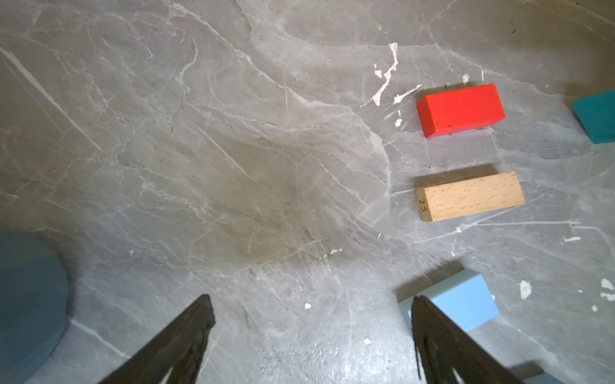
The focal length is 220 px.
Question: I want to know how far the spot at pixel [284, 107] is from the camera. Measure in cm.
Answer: Estimated at 18.2 centimeters.

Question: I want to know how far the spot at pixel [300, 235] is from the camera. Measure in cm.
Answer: Estimated at 16.6 centimeters.

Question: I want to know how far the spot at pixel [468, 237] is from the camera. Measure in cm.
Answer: Estimated at 16.9 centimeters.

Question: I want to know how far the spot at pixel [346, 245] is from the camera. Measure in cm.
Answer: Estimated at 16.6 centimeters.

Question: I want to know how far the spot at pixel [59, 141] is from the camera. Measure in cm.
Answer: Estimated at 17.1 centimeters.

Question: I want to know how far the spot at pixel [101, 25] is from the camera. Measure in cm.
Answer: Estimated at 18.8 centimeters.

